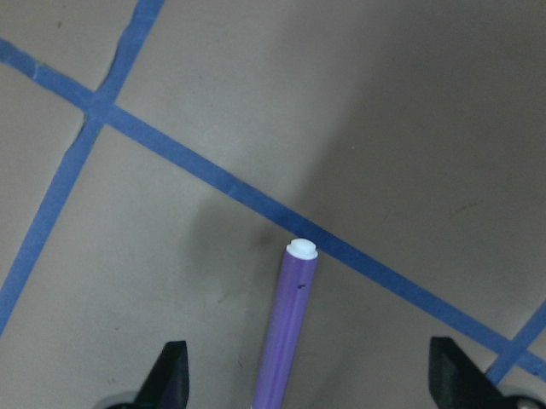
[INFO] axial distance tip to the pen seen at (286, 331): 3.4 centimetres.
[INFO] the pen seen at (286, 331) horizontal offset from tool tip: Left 0.7 centimetres.
